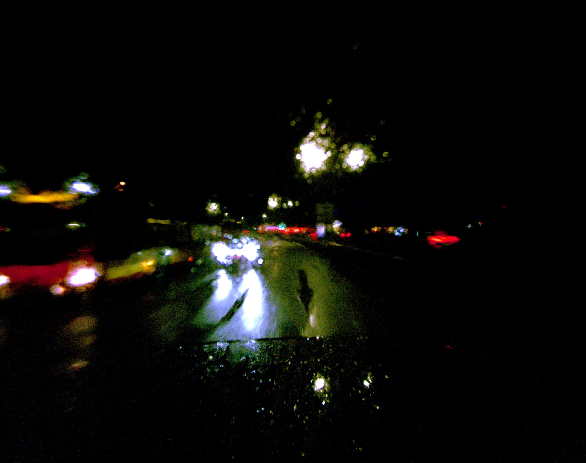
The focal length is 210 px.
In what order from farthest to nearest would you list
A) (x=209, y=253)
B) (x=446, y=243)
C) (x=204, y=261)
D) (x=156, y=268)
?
(x=446, y=243) → (x=209, y=253) → (x=204, y=261) → (x=156, y=268)

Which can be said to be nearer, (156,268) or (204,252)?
(156,268)

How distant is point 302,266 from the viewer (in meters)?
10.5

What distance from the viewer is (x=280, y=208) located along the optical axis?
6532cm

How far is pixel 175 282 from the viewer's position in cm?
759

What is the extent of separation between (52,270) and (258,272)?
5912 mm

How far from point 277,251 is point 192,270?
9160 mm

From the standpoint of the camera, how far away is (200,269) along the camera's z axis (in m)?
10.2

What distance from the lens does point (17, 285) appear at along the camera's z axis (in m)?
4.73

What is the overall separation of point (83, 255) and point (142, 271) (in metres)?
1.90

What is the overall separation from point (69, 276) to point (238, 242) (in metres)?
7.99

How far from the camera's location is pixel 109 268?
5421mm

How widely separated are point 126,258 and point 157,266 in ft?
4.02

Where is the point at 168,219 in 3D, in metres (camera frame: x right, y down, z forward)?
(-5.03, -0.58, 8.22)

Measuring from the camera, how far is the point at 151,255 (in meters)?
7.09

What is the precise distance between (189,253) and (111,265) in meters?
4.37

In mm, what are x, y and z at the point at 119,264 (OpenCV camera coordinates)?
(-4899, 859, 5789)

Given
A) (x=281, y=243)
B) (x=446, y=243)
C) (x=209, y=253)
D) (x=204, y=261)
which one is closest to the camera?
(x=204, y=261)

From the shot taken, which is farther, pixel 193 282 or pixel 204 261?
pixel 204 261

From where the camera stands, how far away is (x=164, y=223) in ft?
26.3

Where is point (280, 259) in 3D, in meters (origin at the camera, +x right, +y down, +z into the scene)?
(-0.84, 1.64, 13.09)

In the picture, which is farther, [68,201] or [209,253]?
[209,253]

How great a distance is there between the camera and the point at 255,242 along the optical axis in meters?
10.3
